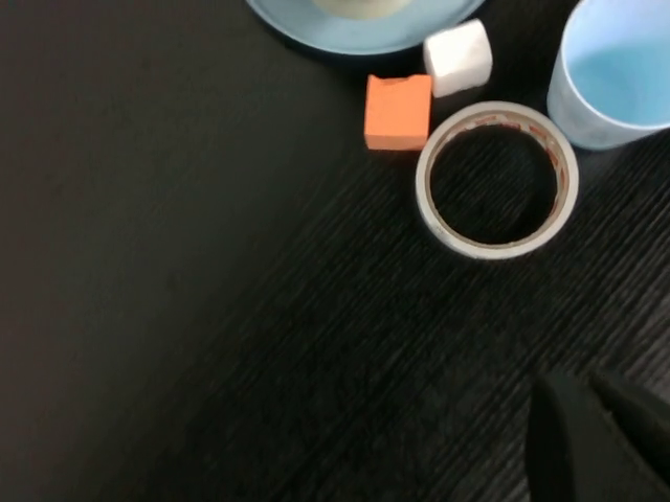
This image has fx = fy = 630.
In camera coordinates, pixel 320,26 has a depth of 43.6 centimeters.
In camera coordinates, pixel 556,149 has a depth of 39.7 centimeters.
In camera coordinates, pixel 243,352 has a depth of 40.5 centimeters.
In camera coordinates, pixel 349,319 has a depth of 40.1 centimeters.
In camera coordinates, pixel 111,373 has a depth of 41.1 centimeters.
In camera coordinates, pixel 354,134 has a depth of 42.3 centimeters.
